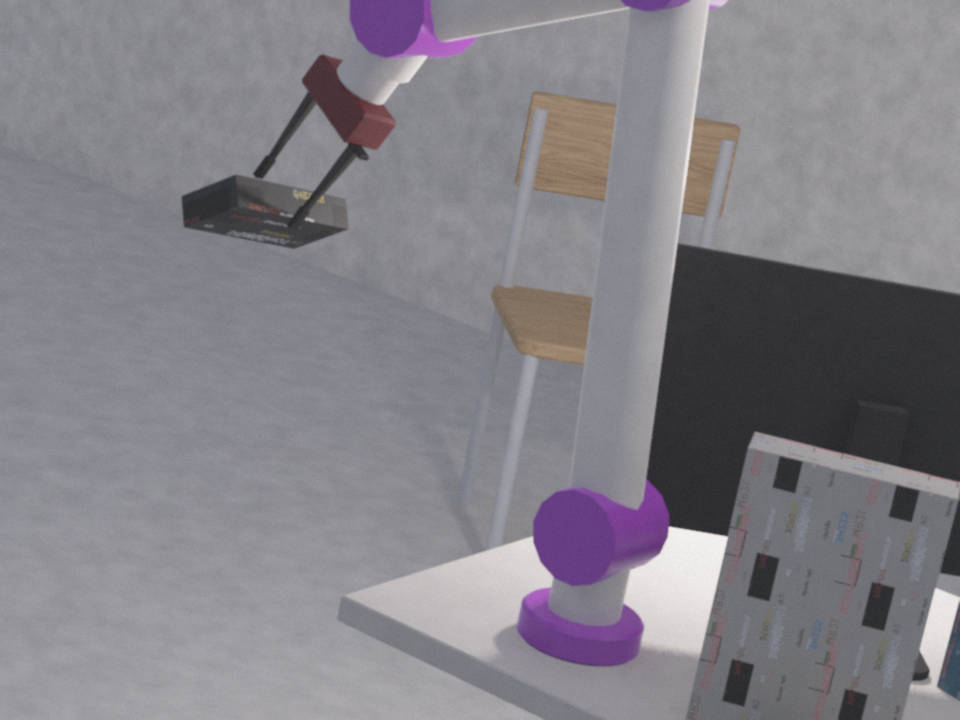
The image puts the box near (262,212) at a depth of 8.3 ft.
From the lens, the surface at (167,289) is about 19.0 ft away.
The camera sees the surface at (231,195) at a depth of 8.2 ft.
